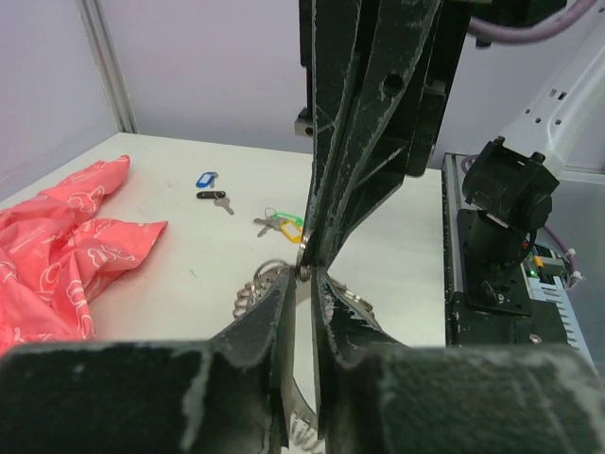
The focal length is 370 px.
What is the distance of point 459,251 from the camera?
1.607 ft

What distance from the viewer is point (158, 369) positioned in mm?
32

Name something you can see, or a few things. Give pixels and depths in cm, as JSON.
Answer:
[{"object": "black key", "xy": [214, 196], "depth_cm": 60.7}, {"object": "blue-tagged key", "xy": [207, 178], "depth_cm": 65.4}]

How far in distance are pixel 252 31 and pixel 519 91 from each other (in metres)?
0.491

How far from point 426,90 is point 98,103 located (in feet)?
2.712

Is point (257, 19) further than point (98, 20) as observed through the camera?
No

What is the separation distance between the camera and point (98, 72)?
77.7 cm

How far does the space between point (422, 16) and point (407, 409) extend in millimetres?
140

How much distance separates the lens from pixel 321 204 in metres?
0.151

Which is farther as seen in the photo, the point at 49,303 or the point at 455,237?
the point at 455,237

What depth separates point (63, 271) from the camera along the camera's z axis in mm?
381

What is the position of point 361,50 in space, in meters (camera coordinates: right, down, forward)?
(0.021, -0.070, 0.147)

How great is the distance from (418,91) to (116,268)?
38.9cm

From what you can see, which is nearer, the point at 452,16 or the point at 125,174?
the point at 452,16

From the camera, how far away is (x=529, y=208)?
0.383m

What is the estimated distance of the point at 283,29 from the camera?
669 mm

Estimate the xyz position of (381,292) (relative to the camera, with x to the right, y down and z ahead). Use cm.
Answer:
(8.7, 7.9, 44.1)

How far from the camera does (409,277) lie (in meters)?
0.461
